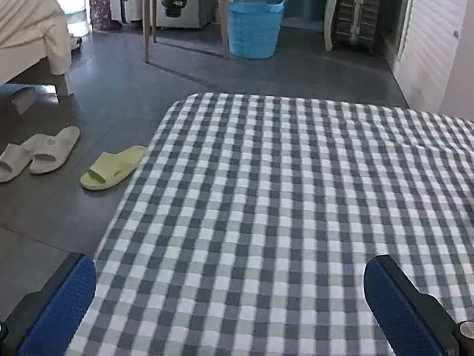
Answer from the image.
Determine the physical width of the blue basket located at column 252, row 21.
About 0.3 metres
